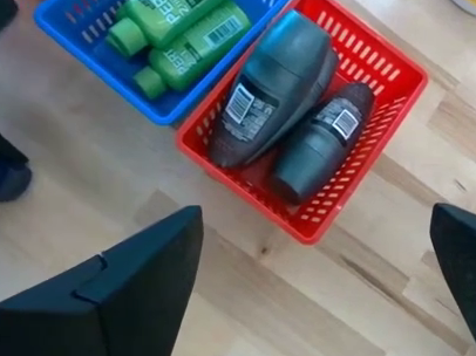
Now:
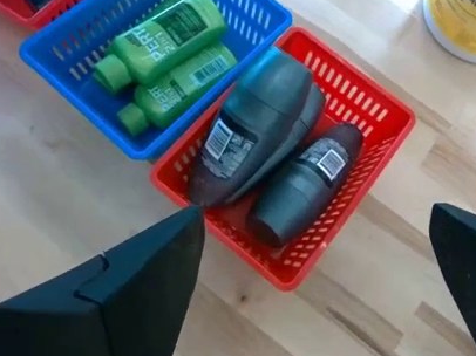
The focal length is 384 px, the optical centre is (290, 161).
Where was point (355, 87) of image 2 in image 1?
[368, 47]
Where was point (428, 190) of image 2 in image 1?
[434, 146]
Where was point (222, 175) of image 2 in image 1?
[243, 137]
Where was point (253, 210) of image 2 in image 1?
[273, 169]
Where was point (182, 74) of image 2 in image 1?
[196, 36]
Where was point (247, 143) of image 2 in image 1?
[268, 107]
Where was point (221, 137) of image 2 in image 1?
[242, 102]
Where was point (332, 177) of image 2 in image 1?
[346, 136]
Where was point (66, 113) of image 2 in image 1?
[81, 77]
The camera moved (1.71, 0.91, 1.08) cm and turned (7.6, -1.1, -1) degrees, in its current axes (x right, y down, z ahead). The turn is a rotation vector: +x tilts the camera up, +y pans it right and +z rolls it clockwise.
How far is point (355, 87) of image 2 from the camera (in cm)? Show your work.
Same point in image 1: (368, 47)
Lens distortion: small
Corrected for the turn = (368, 47) rotated by (-7.6, 1.1, 1) degrees = (375, 102)
Shift in x = 375 - 355 = 20 px
Pixels from centre = 375 - 290 = 85 px
Depth = (focal length * move right - pixels from centre * move ahead) / shift = (384 * 1.71 - 85 * 1.08) / 20 = (656.64 - 91.8) / 20 = 564.84 / 20 = 28.2 cm
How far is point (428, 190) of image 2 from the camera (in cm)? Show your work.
Same point in image 1: (434, 146)
Lens distortion: small
Corrected for the turn = (434, 146) rotated by (-7.6, 1.1, 1) degrees = (443, 200)
Shift in x = 443 - 428 = 15 px
Pixels from centre = 443 - 290 = 153 px
Depth = (focal length * move right - pixels from centre * move ahead) / shift = (384 * 1.71 - 153 * 1.08) / 15 = (656.64 - 165.24) / 15 = 491.4 / 15 = 32.8 cm
